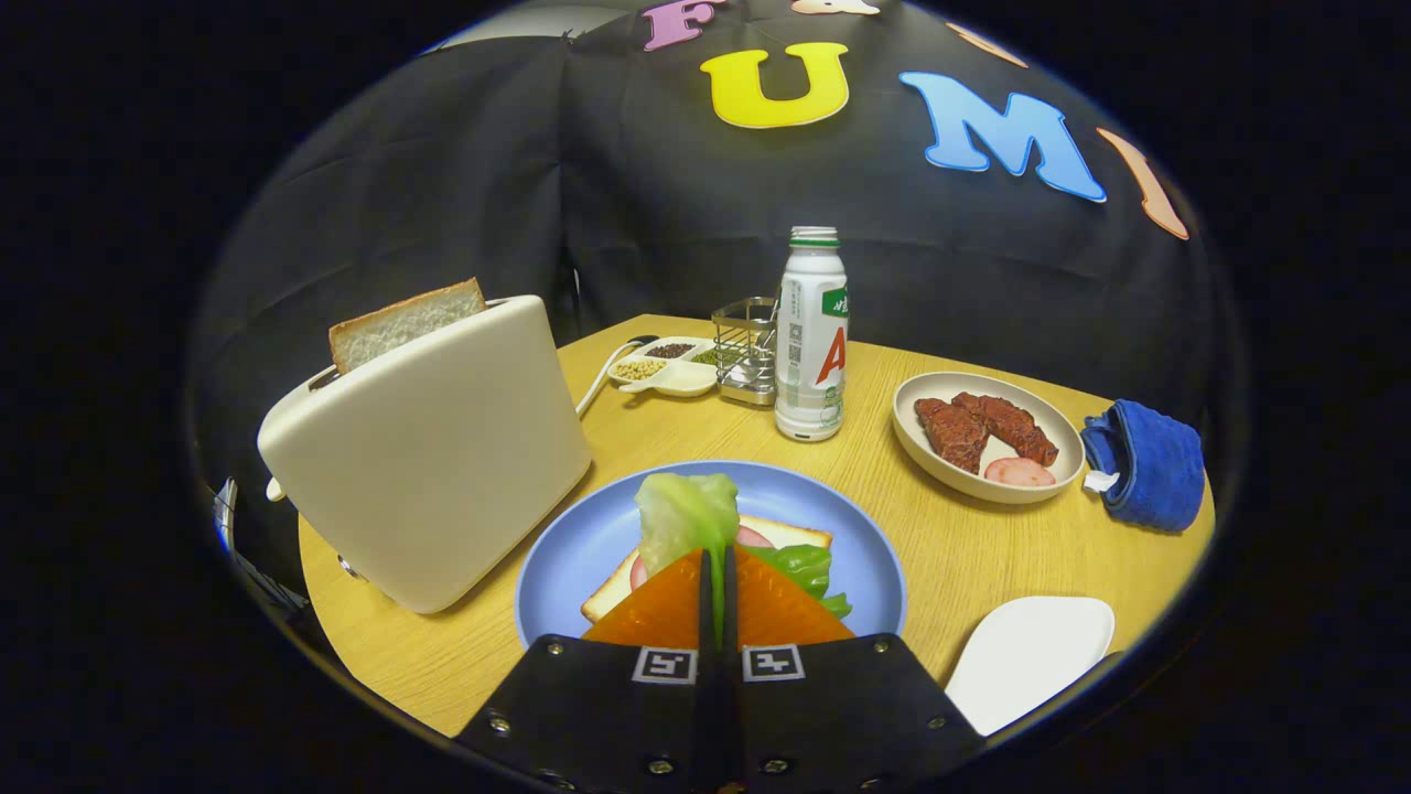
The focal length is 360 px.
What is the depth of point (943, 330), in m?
0.49
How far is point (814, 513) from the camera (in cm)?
22.1
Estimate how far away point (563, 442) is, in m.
0.25
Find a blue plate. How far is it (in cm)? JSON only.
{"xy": [573, 539], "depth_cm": 20.7}
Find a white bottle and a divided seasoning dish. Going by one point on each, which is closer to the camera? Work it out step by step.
White bottle: pixel (812, 336), depth ~ 26.7 cm
Divided seasoning dish: pixel (668, 367), depth ~ 44.7 cm
Comparison: 26.7 < 44.7
Closer: white bottle
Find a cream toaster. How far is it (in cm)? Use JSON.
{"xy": [441, 441], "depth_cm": 15.6}
